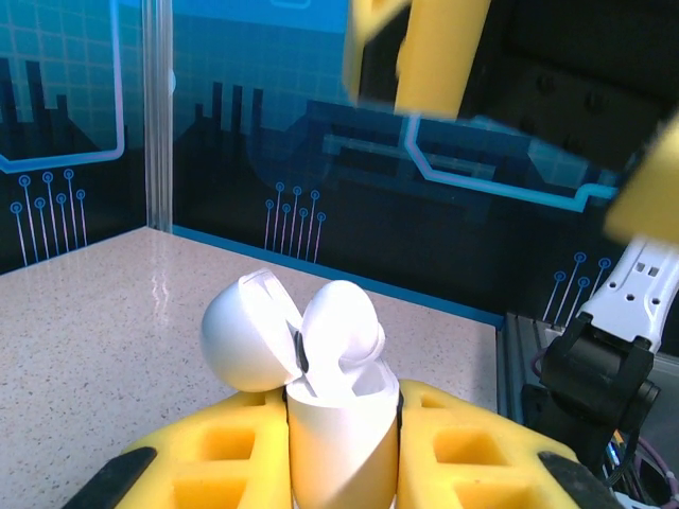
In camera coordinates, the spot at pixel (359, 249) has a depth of 0.780 metres.
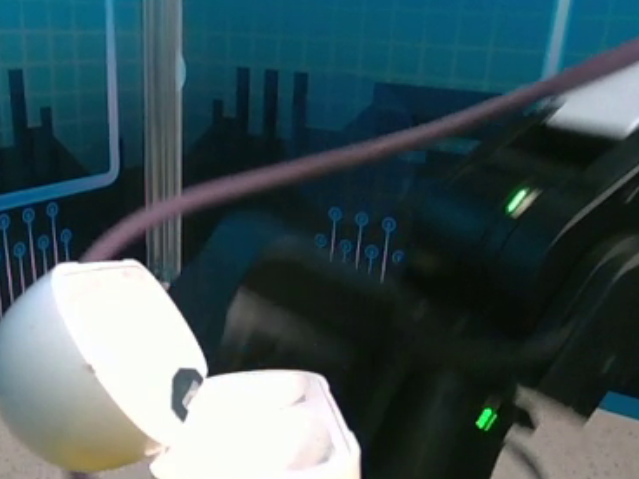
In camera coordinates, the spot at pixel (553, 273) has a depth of 0.197 metres.
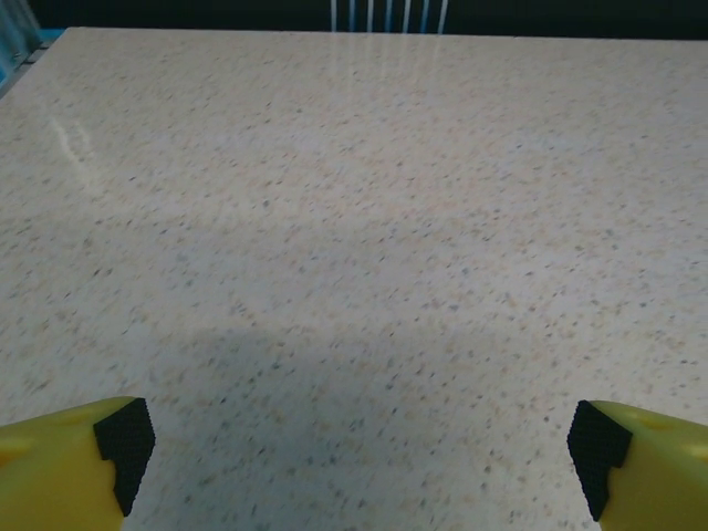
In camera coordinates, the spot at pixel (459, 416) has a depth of 0.188 metres.
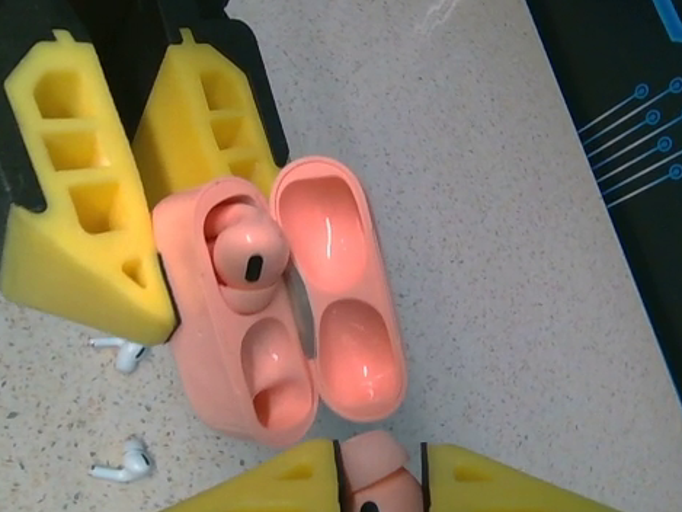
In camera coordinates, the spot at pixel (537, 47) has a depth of 0.758 metres.
